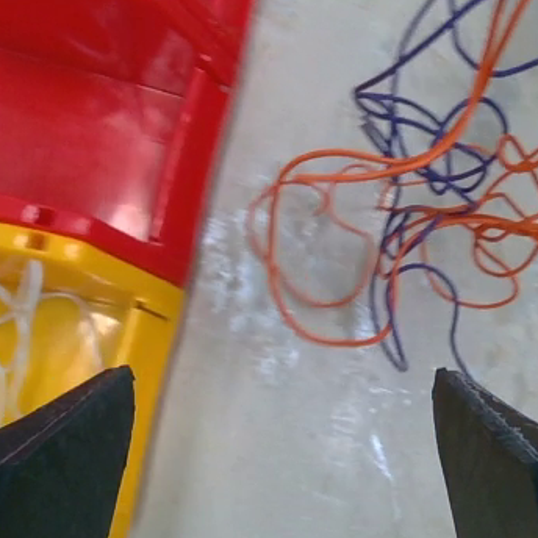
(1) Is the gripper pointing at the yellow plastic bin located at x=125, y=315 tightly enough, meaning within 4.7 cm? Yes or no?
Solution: no
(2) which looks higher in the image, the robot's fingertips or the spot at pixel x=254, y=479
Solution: the robot's fingertips
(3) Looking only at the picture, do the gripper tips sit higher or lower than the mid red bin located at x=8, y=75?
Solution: lower
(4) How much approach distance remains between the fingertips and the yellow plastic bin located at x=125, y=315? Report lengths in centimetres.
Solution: around 8.8 cm
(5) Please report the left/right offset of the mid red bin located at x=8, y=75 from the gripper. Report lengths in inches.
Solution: left: 5.9 in
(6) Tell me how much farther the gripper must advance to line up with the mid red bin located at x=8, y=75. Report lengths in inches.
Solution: around 8.4 in
